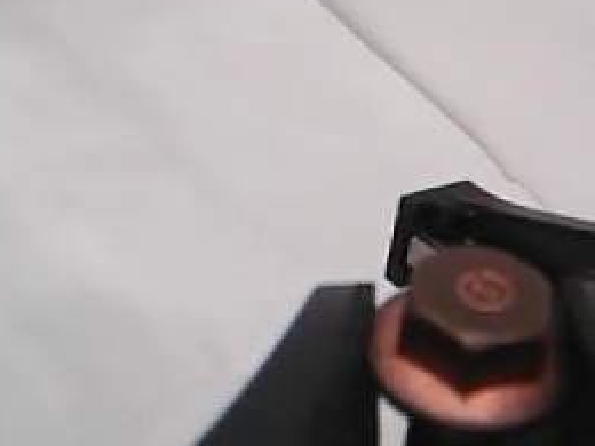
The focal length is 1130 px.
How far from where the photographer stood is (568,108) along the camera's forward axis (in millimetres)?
803

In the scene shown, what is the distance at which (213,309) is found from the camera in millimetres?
607

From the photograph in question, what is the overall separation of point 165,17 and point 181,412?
31.7 centimetres

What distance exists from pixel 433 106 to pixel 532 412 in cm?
77.6

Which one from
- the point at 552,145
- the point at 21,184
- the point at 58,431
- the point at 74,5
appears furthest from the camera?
the point at 552,145

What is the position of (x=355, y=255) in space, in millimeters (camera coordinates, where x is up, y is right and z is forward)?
(-19, 35, 692)

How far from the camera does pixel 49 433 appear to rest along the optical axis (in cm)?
51.2

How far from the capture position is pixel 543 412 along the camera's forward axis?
0.102m

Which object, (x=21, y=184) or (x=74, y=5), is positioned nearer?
(x=21, y=184)

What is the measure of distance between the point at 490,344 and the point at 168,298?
1.652ft

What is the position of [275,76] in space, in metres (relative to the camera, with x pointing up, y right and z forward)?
(0.101, -0.016, 0.787)

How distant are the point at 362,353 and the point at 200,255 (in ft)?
1.734

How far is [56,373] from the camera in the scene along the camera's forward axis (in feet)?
1.756

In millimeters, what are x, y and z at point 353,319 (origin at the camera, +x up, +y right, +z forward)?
(-9, 5, 108)

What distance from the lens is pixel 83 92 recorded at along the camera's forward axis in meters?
0.677

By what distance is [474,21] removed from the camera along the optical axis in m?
0.821

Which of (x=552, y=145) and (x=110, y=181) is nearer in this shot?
(x=110, y=181)

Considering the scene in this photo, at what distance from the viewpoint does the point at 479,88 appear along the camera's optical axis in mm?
839

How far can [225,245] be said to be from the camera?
644mm

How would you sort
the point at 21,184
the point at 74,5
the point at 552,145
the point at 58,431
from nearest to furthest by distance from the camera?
the point at 58,431, the point at 21,184, the point at 74,5, the point at 552,145

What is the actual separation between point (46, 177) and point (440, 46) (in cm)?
34.7
